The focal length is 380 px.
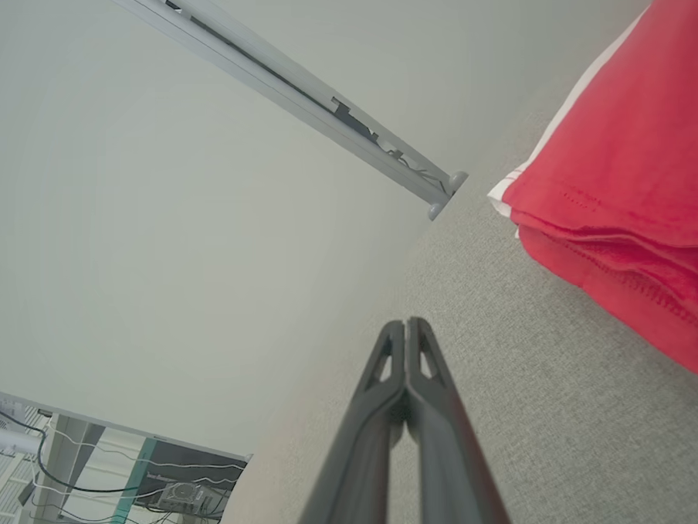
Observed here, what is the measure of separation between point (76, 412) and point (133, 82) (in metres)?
0.79

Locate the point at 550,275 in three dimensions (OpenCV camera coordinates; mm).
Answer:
(116, 8, 207)

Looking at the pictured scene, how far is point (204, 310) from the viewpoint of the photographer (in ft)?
2.87

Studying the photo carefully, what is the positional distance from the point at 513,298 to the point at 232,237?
657 millimetres

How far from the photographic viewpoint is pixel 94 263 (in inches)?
31.55

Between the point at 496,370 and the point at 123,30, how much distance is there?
70.5cm

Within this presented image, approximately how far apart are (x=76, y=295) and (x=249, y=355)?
0.37m

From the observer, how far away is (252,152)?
2.309ft

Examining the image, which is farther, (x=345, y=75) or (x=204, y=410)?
(x=204, y=410)

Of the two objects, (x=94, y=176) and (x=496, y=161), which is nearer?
(x=496, y=161)

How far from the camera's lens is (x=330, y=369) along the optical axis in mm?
510

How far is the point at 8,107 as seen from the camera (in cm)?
64.3

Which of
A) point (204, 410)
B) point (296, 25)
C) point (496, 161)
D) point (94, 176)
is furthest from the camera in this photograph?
point (204, 410)

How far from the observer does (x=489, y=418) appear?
0.20 m

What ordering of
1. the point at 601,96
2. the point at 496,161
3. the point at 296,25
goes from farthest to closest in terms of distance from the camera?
the point at 296,25 → the point at 496,161 → the point at 601,96

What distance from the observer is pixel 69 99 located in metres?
0.64

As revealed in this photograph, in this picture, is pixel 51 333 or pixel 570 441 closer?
pixel 570 441

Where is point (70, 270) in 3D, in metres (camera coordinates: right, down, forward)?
(-0.545, 0.018, 0.807)

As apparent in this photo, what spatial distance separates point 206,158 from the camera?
0.71 metres

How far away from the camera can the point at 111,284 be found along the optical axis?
829 mm

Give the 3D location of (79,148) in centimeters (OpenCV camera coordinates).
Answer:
(-45.0, -19.0, 68.7)

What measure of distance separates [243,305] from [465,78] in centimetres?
64.3

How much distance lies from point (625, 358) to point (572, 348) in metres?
0.03
